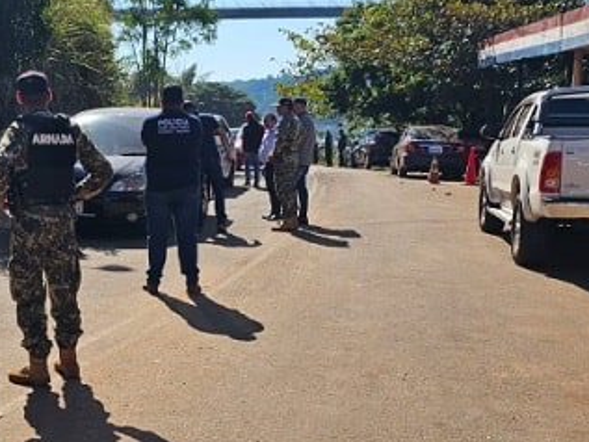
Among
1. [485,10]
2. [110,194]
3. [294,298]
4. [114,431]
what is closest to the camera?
[114,431]

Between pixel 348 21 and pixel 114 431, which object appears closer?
pixel 114 431

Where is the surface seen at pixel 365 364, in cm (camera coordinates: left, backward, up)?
(-43, -694, -89)

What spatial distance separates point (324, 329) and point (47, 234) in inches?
102

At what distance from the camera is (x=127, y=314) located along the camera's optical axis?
27.4 feet

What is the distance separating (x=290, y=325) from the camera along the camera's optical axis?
26.6 feet

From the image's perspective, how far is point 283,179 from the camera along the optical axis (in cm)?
1422

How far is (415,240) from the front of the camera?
542 inches

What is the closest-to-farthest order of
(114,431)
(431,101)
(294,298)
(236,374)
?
(114,431)
(236,374)
(294,298)
(431,101)

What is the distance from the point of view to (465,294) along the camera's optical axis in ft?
32.0

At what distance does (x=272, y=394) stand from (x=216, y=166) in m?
7.39

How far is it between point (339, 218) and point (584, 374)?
381 inches

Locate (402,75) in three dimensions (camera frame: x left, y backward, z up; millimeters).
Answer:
(-3346, -35934, 4604)

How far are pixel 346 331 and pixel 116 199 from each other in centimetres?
563

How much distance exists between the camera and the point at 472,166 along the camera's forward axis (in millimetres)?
26747

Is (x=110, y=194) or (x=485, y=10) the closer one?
(x=110, y=194)

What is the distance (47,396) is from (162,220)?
3.56 metres

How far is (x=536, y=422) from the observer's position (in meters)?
5.81

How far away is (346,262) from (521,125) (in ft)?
9.10

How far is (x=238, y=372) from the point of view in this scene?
6626 mm

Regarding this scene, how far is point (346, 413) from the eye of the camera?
5.81 meters

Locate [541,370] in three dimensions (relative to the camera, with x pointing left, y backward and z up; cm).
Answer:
(-149, -698, -91)

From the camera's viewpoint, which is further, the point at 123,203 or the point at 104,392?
the point at 123,203
